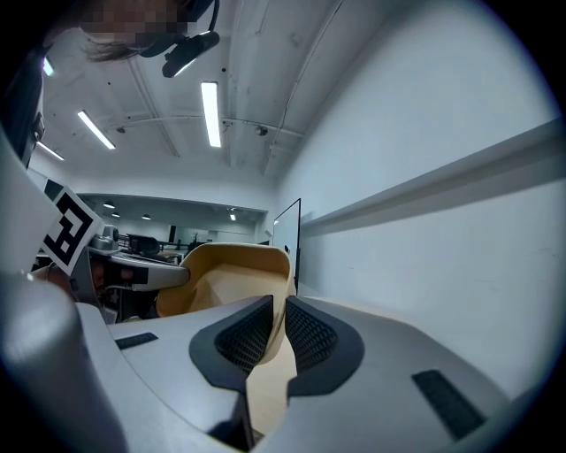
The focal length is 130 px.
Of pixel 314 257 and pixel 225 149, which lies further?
pixel 225 149

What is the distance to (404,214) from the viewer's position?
2.182 ft

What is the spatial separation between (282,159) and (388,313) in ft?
10.312

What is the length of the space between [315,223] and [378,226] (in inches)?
34.74

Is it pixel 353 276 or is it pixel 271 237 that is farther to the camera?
pixel 271 237

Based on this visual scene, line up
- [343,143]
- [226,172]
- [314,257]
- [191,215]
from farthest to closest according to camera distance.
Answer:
[191,215] → [226,172] → [314,257] → [343,143]

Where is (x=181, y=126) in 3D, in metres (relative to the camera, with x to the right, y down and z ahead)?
(-2.110, -2.115, 1.997)

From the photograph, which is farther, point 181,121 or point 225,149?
point 225,149

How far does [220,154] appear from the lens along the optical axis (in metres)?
2.976

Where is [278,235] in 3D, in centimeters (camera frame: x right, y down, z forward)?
(-7.0, 14.0, 224.3)

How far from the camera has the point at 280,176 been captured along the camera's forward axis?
326.4 centimetres

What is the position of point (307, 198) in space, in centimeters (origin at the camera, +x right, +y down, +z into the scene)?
(33.3, -38.4, 172.8)

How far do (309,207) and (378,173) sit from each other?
3.146 feet

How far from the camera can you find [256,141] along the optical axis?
247.7 centimetres

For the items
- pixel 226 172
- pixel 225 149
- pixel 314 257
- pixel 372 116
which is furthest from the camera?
pixel 226 172

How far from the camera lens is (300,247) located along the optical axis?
6.994 feet

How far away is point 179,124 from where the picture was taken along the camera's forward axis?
1.918 m

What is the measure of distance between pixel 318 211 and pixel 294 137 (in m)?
1.666

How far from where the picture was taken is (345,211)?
44.00 inches

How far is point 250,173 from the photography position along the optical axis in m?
3.393

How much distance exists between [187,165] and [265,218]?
2515mm

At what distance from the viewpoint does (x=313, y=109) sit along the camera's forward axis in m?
1.576

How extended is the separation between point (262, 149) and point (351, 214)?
252.5cm
